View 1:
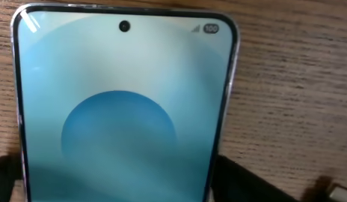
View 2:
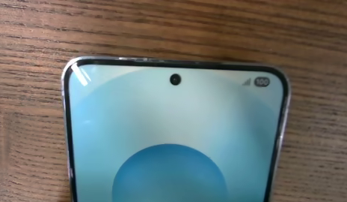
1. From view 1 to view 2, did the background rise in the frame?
No
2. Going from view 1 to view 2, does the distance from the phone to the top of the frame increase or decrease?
Increase
